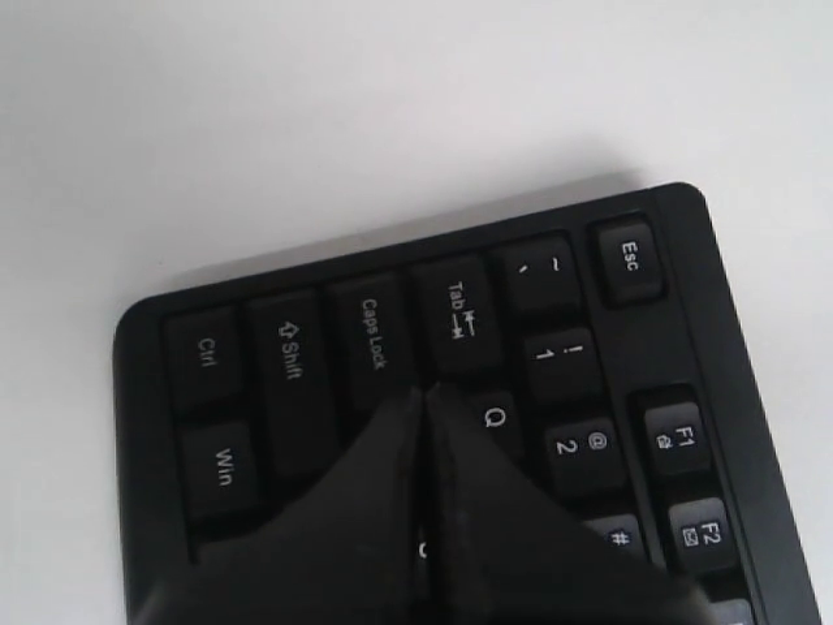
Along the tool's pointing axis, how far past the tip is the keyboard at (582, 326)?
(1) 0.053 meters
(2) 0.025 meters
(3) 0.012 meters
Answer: (2) 0.025 meters
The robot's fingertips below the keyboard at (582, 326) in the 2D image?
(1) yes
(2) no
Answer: (1) yes
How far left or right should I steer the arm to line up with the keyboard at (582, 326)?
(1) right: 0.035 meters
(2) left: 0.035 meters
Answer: (1) right: 0.035 meters
